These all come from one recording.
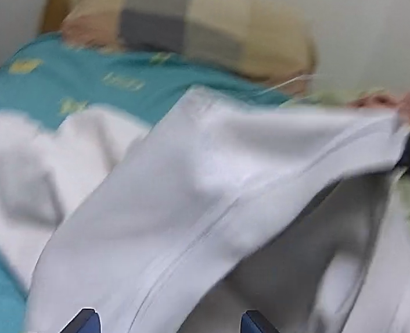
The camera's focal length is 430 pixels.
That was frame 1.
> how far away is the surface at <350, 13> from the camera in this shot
139cm.
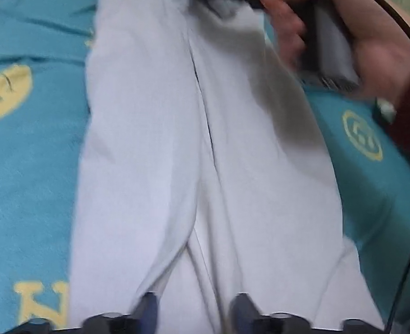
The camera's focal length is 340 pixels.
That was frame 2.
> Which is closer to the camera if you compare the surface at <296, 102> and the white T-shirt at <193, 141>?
The white T-shirt at <193, 141>.
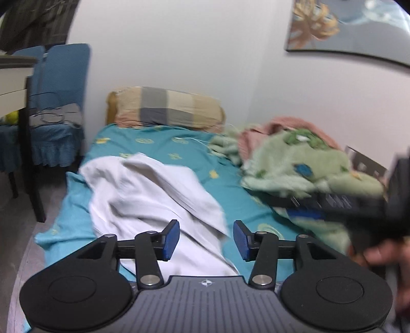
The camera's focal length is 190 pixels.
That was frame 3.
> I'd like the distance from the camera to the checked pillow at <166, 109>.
105cm.
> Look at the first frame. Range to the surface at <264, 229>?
14cm.
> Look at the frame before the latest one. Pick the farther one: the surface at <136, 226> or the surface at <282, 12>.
The surface at <282, 12>.
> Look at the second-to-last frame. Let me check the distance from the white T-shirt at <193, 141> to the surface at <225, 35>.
20cm.
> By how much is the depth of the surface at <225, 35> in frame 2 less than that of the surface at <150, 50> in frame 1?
62cm.
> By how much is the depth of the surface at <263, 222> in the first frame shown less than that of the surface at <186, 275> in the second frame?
5cm.
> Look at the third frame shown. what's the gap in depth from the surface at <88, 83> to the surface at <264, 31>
19cm.
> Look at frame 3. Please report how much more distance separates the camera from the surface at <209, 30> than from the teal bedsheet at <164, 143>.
27cm.
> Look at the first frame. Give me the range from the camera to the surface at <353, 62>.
148cm.
